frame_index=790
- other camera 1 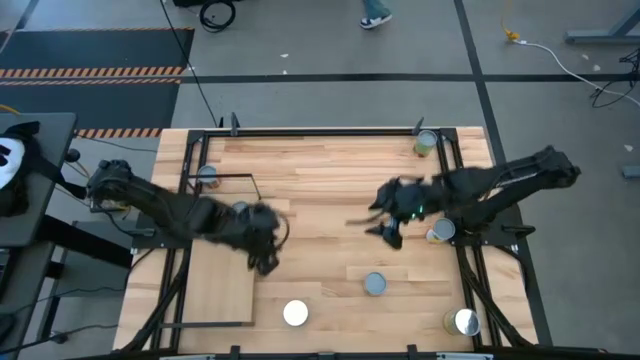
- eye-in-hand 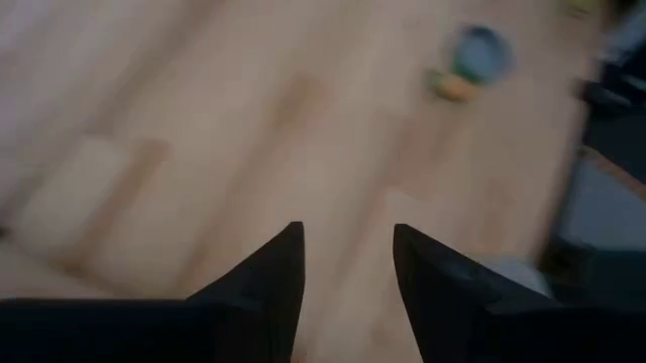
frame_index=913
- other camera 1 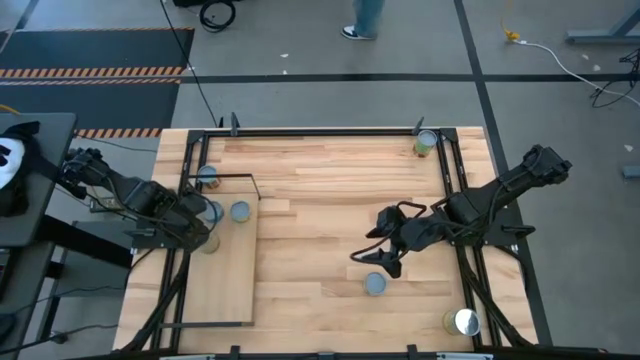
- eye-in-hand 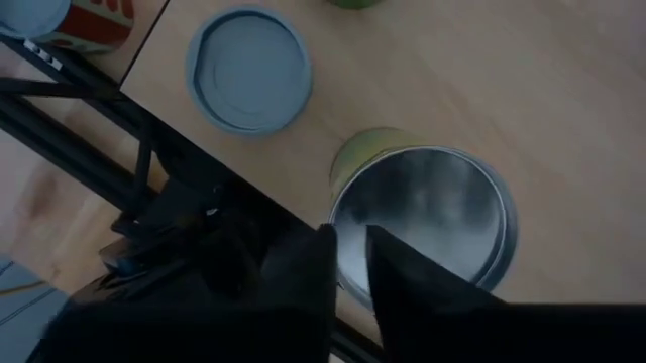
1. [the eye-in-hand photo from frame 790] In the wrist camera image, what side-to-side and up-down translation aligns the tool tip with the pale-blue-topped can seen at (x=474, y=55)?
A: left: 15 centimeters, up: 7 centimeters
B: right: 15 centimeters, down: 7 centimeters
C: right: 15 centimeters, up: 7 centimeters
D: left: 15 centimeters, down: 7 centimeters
C: right: 15 centimeters, up: 7 centimeters
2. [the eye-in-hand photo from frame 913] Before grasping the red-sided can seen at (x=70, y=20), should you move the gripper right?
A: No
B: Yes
A: No
